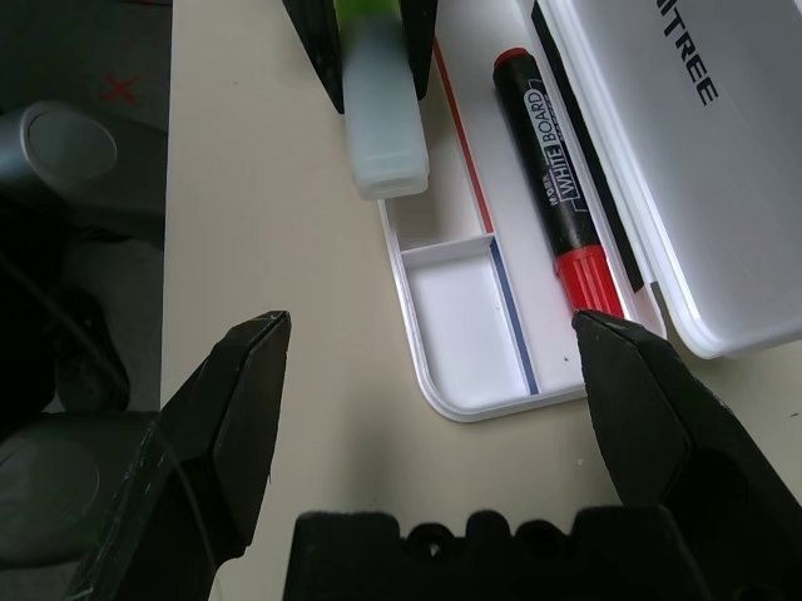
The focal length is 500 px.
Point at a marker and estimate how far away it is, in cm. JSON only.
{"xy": [580, 259], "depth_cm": 17.7}
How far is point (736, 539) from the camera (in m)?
0.07
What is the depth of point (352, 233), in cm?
20.5
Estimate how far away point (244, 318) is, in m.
0.20
